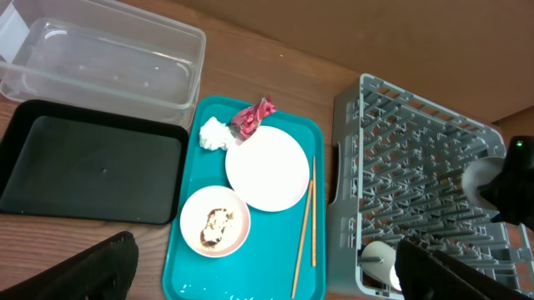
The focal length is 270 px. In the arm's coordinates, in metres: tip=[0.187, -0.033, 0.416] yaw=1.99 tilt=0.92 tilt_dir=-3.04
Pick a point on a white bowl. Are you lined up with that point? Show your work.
White bowl: at (214, 197)
Where the gripper would land if it went straight down: (173, 261)
Error right in the picture ≈ 0.054 m
Error up in the picture ≈ 0.109 m
Picture right, in the arm's axes = (cos(yaw), sin(yaw)) = (cos(1.99), sin(1.99)) = (-0.407, 0.913)
Picture up, in the arm's axes = (-sin(yaw), cos(yaw)) = (-0.913, -0.407)
Move = error right · picture right + error up · picture up = 0.054 · (-0.407, 0.913) + 0.109 · (-0.913, -0.407) = (-0.121, 0.005) m
New position = tip + move = (0.187, -0.033) + (-0.121, 0.005) = (0.066, -0.028) m
Distance to move = √((-0.121)² + 0.005²) = 0.121 m
Lined up (within 0.02 m)? 0.121 ≥ 0.02, so no
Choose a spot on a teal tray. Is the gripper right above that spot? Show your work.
Teal tray: at (249, 275)
Where the gripper would land if it went straight down: (173, 261)
Error right in the picture ≈ 0.136 m
Error up in the picture ≈ -0.022 m
Picture right, in the arm's axes = (cos(yaw), sin(yaw)) = (cos(1.99), sin(1.99)) = (-0.407, 0.913)
Picture up, in the arm's axes = (-sin(yaw), cos(yaw)) = (-0.913, -0.407)
Move = error right · picture right + error up · picture up = 0.136 · (-0.407, 0.913) + (-0.022) · (-0.913, -0.407) = (-0.035, 0.133) m
New position = tip + move = (0.187, -0.033) + (-0.035, 0.133) = (0.152, 0.100) m
Distance to move = √((-0.035)² + 0.133²) = 0.138 m
Lined up (within 0.02 m)? 0.138 ≥ 0.02, so no
